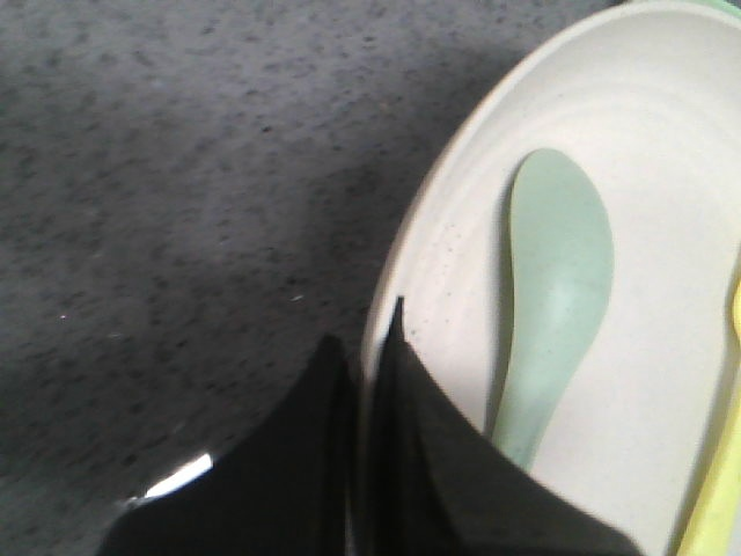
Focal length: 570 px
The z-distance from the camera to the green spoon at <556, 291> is 174 millimeters.
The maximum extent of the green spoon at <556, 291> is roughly 86 millimeters.
